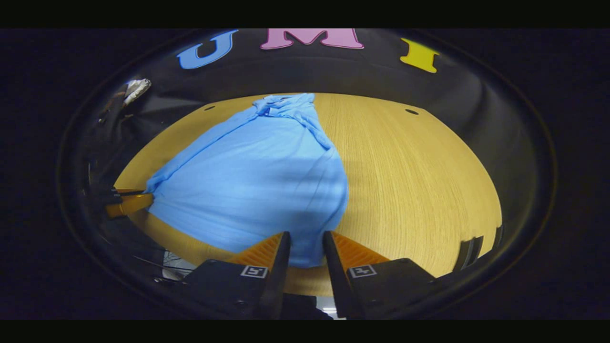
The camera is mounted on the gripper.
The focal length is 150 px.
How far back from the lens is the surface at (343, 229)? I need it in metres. ~0.154 m
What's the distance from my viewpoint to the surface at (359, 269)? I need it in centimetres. ~6.6 cm
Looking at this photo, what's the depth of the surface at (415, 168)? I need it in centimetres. ~20.3 cm
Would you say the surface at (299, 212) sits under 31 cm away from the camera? yes
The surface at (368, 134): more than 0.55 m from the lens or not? no
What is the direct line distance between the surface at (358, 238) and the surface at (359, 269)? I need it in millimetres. ~84 mm
